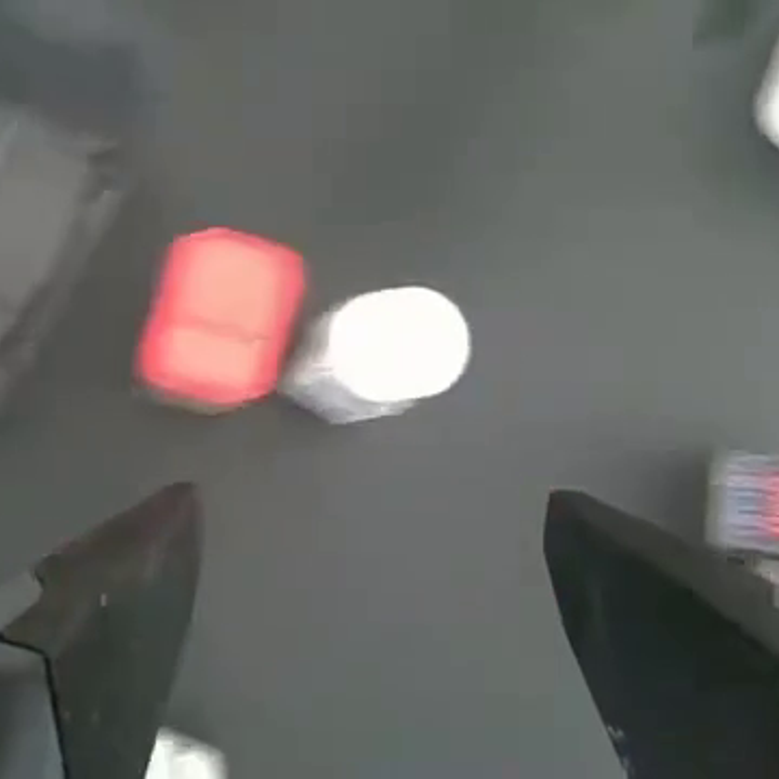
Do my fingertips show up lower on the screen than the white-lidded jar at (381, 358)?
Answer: Yes
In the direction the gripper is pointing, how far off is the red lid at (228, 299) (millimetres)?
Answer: Approx. 187 millimetres
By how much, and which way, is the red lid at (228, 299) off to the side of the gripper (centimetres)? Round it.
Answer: Left by 5 centimetres
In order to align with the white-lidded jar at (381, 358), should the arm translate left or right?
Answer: Right
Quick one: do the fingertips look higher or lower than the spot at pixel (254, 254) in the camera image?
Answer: Lower
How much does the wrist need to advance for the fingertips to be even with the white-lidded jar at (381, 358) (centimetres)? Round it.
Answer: Approx. 17 centimetres
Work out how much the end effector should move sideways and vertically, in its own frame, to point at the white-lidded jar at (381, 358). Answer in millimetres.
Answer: Right by 16 millimetres; down by 29 millimetres
